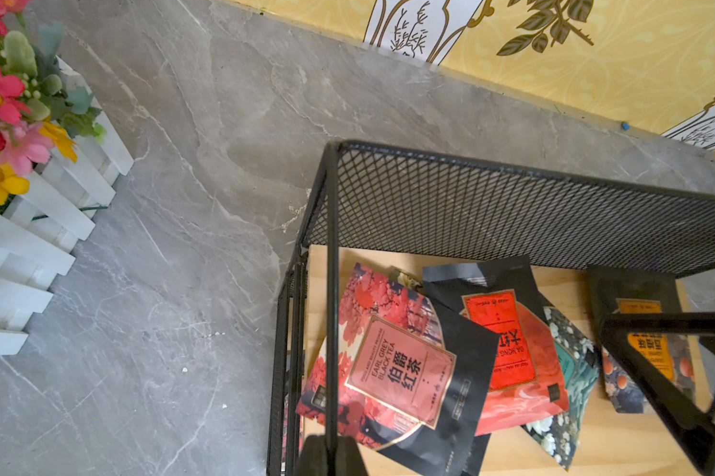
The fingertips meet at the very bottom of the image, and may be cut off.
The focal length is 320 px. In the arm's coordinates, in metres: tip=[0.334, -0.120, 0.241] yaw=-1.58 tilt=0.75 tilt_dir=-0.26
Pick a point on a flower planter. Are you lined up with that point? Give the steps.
Flower planter: pixel (22, 255)
Spot straight below the gripper: (290, 412)
Gap right in the image ~ -0.197 m
Gap up in the image ~ 0.098 m
Image right, in the arm's axes = (cos(yaw), sin(yaw)) = (cos(-1.58), sin(-1.58)) = (-0.009, -1.000)
Image up, in the arm's axes = (-sin(yaw), cos(yaw)) = (1.000, -0.009)
Move = gap right * image right + gap up * image up = -0.197 * (-0.009, -1.000) + 0.098 * (1.000, -0.009) = (0.100, 0.196) m
Target = tip + move = (0.334, -0.120) + (0.100, 0.196) = (0.434, 0.076) m
Length of the move = sqrt(0.100**2 + 0.196**2) = 0.220 m
Lined up (within 0.02 m)? 0.220 >= 0.02, so no
